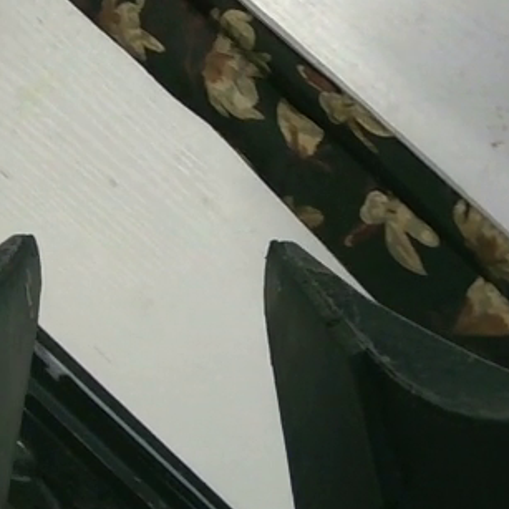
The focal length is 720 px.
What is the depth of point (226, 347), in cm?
31.1
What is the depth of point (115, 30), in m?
0.269
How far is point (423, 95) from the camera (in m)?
0.242
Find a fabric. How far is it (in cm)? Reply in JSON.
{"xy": [435, 261], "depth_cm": 25.1}
